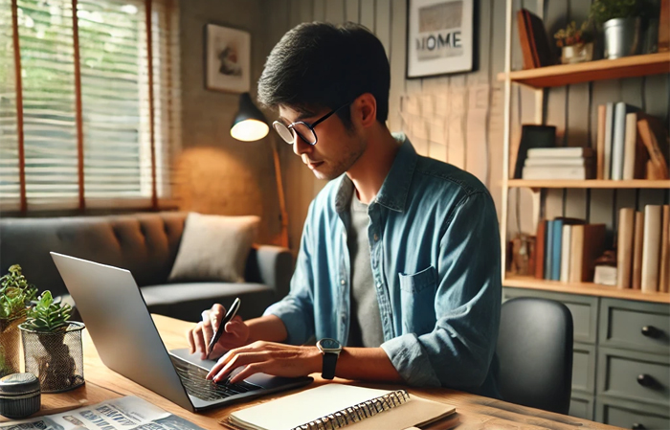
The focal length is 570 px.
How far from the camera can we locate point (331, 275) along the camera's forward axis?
57.0 inches

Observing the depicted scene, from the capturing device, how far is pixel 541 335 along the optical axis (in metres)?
1.28

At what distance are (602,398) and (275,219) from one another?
2.86 metres

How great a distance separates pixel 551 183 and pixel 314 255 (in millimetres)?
1456

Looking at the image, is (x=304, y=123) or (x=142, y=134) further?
(x=142, y=134)

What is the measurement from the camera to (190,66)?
3998mm

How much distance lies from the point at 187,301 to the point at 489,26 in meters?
2.23

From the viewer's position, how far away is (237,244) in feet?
11.3

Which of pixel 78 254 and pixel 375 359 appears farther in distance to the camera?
pixel 78 254

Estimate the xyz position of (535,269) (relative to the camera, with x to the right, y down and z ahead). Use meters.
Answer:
(0.94, 0.26, 2.66)

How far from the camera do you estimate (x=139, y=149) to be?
3.79 m

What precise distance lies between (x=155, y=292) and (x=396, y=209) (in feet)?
7.05

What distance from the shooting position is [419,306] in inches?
47.8

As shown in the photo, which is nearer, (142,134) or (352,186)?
(352,186)

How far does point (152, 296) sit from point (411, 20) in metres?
2.23

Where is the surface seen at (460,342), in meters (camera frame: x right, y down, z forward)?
(0.23, 0.23, 1.04)

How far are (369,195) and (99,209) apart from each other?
8.73 ft

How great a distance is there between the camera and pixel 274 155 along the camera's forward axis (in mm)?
4293

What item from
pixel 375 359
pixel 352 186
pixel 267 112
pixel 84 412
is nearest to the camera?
pixel 84 412

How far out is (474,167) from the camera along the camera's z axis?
10.8 feet

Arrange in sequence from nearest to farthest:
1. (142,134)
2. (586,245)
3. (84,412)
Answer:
(84,412) < (586,245) < (142,134)

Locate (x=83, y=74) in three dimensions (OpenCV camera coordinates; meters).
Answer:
(-1.53, -0.86, 3.47)

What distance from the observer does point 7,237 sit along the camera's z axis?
2939 mm
